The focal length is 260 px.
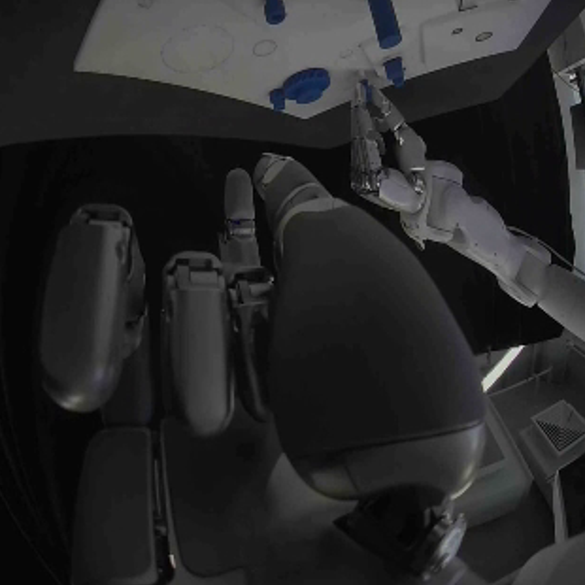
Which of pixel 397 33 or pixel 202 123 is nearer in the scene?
pixel 397 33

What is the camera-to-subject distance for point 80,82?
133 millimetres

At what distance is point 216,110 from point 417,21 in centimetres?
26.2

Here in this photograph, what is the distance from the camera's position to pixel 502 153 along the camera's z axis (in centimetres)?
97.6

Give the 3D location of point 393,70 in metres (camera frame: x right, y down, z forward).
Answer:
(0.124, -0.207, 0.239)

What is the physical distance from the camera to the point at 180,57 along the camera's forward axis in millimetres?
159

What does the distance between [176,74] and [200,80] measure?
0.032m

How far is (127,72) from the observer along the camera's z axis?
148 millimetres

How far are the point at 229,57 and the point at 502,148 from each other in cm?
147.6

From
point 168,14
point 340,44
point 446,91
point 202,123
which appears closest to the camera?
point 168,14

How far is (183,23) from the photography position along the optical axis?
4.87 inches

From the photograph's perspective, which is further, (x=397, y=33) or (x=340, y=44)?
(x=340, y=44)

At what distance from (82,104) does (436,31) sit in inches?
14.47

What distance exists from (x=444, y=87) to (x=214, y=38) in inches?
18.42

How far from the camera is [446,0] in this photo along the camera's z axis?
0.452 feet

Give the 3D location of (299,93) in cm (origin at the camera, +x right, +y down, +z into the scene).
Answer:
(0.9, -19.3, 26.8)

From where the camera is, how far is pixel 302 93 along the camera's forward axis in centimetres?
26.8

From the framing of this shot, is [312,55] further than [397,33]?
Yes

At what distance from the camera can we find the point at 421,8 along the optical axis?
150 mm

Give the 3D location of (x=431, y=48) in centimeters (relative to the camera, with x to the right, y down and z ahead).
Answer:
(17.2, -22.9, 21.8)

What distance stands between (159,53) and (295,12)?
11.0 cm

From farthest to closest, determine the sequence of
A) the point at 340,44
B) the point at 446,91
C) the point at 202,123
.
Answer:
the point at 446,91 → the point at 202,123 → the point at 340,44

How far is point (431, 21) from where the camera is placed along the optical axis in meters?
0.168
